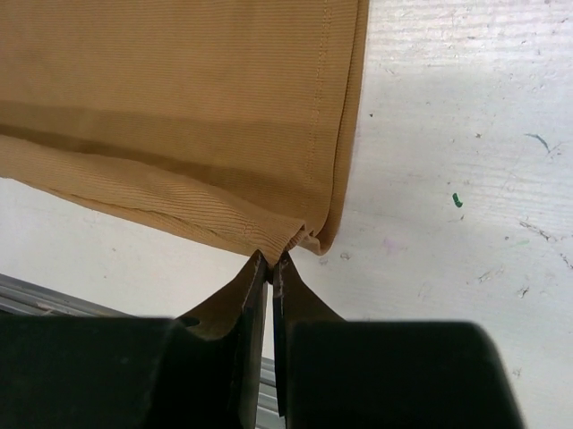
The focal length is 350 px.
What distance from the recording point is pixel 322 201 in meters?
0.212

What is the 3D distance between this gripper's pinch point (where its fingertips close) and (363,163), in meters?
0.085

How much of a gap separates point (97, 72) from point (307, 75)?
0.155 meters

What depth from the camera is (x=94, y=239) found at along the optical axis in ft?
1.017

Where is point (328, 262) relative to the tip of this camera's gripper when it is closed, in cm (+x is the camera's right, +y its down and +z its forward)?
(3.3, 1.1, 8.1)

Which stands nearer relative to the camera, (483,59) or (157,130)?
(483,59)

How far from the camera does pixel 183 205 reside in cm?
17.3

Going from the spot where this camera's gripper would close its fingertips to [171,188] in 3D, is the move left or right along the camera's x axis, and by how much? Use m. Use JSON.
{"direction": "left", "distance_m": 0.052}

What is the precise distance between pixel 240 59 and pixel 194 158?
0.237ft

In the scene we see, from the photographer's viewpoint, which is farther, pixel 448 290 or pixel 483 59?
pixel 448 290

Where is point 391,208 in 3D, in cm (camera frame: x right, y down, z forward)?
(6.0, -0.6, 20.2)

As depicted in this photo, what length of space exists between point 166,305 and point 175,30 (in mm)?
216

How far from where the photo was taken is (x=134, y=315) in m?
0.328

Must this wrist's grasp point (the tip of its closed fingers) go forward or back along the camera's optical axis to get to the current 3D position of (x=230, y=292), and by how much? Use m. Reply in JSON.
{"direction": "back", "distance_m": 0.054}

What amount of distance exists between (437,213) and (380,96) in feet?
0.233

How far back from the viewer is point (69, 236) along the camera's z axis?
1.058ft

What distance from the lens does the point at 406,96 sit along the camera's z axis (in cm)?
17.8

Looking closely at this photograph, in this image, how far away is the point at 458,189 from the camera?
18.5cm

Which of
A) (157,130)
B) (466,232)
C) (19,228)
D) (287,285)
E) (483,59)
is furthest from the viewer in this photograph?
(19,228)

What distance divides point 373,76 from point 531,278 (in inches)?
5.42

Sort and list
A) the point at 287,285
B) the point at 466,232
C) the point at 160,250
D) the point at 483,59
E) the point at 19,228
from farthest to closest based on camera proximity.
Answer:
the point at 19,228
the point at 160,250
the point at 466,232
the point at 483,59
the point at 287,285

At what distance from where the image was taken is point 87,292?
34.5 centimetres

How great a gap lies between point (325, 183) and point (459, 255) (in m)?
0.087

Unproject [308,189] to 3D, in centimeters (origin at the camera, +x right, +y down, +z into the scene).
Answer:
(1.3, -1.8, 21.4)

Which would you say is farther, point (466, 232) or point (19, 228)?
point (19, 228)

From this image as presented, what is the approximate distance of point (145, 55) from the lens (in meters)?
0.224

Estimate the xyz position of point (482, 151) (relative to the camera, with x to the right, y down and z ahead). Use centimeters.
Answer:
(9.8, -3.4, 17.5)
